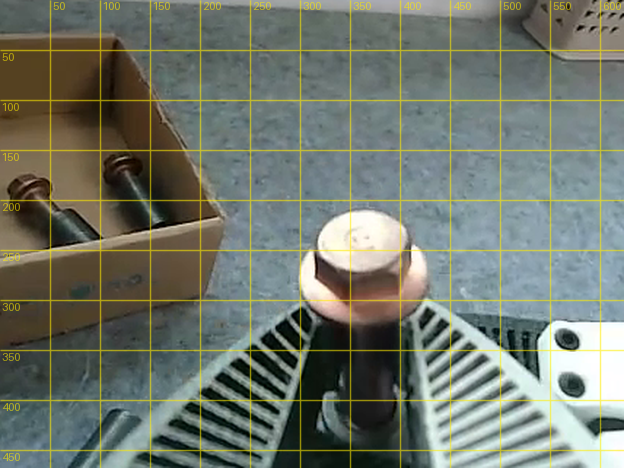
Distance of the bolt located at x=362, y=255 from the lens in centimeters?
11cm
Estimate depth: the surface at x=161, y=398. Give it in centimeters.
29cm
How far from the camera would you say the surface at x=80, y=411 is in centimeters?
27cm
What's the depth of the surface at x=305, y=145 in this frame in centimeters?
44cm
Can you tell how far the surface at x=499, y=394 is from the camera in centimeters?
10cm
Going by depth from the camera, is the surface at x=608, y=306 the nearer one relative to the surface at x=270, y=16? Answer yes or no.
yes
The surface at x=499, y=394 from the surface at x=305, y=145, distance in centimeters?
35cm
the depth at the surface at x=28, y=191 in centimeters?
32cm
